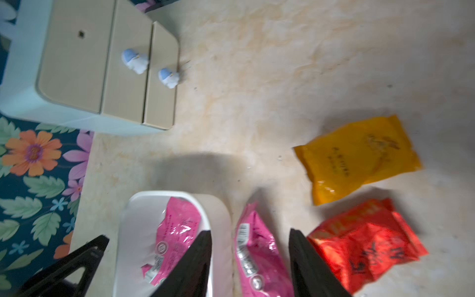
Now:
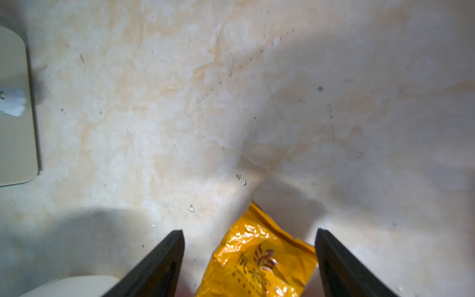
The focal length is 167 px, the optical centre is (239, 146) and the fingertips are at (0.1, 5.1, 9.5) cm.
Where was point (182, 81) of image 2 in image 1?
[286, 75]
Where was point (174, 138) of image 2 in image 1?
[273, 111]
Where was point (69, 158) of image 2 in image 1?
[194, 119]
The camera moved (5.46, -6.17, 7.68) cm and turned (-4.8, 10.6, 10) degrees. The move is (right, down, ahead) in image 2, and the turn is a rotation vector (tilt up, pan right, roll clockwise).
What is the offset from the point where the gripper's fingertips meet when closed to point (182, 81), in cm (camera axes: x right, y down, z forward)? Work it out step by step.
In image 1: (286, 75)
Lens distortion: small
Corrected for the turn = (286, 75) rotated by (4.8, -10.6, -10) degrees = (241, 56)
Shift in x = 241 − 182 = 59 px
Pixels from centre = 241 − 239 = 2 px
Depth = (focal length × move right − pixels from centre × move ahead) ÷ shift = (167 × 5.46 − 2 × 7.68) ÷ 59 = (911.82 − 15.36) ÷ 59 = 896.46 ÷ 59 = 15.2 cm
Right of the camera ≈ -5.2 cm
Down from the camera ≈ -5.6 cm
Offset = (right, down, depth) − fingertips = (-5.2, -5.6, 15.2) − (0.1, 5.1, 9.5) = (-5.3, -10.7, 5.7) cm
Would closing now pinch that exact spot? no
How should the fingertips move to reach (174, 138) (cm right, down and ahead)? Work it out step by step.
In image 1: (273, 111)
Lens distortion: small
Corrected for the turn = (273, 111) rotated by (4.8, -10.6, -10) degrees = (234, 94)
Shift in x = 234 − 174 = 60 px
Pixels from centre = 234 − 239 = -5 px
Depth = (focal length × move right − pixels from centre × move ahead) ÷ shift = (167 × 5.46 − (-5) × 7.68) ÷ 60 = (911.82 − (-38.4)) ÷ 60 = 950.22 ÷ 60 = 15.8 cm
Right of the camera ≈ -6.3 cm
Down from the camera ≈ -0.7 cm
Offset = (right, down, depth) − fingertips = (-6.3, -0.7, 15.8) − (0.1, 5.1, 9.5) = (-6.4, -5.8, 6.3) cm
Would closing now pinch that exact spot? no
